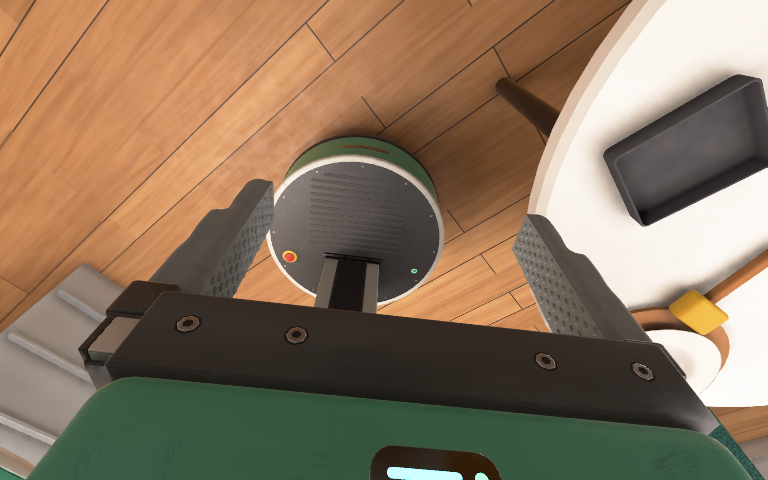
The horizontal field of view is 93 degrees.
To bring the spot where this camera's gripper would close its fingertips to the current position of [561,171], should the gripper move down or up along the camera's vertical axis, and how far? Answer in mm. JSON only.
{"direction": "up", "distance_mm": 93}

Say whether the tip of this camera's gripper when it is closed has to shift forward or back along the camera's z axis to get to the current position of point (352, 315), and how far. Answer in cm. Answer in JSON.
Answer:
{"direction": "back", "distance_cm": 8.7}

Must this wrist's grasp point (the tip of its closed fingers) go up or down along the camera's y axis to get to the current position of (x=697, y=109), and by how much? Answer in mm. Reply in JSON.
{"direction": "up", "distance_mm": 157}

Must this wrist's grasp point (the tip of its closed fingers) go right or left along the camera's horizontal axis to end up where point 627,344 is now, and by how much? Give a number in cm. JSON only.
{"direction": "right", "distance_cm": 4.8}

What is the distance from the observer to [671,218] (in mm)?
592

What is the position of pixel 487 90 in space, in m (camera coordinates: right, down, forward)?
(0.331, -0.478, 1.164)

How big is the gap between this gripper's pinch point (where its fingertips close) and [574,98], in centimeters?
48.6

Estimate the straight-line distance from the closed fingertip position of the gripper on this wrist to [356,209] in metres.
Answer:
0.948

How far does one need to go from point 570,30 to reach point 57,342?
205.4 centimetres

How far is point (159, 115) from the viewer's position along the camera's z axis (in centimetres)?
123.1

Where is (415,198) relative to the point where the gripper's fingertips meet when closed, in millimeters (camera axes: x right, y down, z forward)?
(87, -113, 916)

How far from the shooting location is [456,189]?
1.355 m

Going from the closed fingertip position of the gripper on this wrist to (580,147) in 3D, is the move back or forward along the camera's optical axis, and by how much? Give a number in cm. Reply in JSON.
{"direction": "forward", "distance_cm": 36.7}

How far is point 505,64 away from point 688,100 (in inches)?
28.42

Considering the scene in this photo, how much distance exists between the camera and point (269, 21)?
3.522ft

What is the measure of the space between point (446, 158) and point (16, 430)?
1.662 meters

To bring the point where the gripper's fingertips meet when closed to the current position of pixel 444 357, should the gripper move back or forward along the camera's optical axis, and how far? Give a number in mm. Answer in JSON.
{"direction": "back", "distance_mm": 93}

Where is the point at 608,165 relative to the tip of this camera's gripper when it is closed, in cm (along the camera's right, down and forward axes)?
(32.1, -9.8, 36.6)

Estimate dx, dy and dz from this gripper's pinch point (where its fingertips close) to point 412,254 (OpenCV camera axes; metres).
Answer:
(0.087, 0.058, 1.027)

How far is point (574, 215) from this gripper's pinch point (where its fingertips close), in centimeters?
52.6
